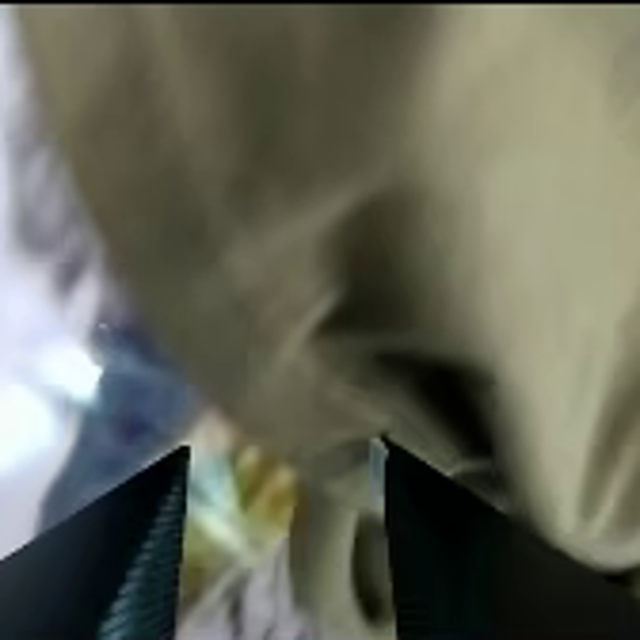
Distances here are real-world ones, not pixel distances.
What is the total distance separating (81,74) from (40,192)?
0.074ft

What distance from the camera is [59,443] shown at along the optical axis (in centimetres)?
19.2

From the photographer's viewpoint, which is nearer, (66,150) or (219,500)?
(66,150)

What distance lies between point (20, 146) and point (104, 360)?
0.051 m

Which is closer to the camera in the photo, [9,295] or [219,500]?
[9,295]

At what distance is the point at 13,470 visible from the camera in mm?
186

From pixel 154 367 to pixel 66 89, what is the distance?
6.7 centimetres

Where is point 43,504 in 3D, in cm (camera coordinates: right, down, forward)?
(-6.0, 4.0, 19.6)

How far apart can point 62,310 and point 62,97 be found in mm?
42

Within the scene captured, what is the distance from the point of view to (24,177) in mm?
162

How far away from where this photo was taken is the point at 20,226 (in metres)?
0.165

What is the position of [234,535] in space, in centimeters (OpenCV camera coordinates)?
(-2.4, 6.0, 25.2)

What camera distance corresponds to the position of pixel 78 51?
159 mm

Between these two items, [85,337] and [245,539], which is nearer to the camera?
[85,337]

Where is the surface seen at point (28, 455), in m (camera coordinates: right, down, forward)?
(-0.061, 0.028, 0.187)

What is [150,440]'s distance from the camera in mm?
212

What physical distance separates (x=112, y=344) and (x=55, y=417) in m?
0.019

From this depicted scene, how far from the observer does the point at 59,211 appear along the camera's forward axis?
0.170 metres

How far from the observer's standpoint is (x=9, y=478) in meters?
0.186

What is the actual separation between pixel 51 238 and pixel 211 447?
0.256 feet

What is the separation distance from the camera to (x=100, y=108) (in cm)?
16.7
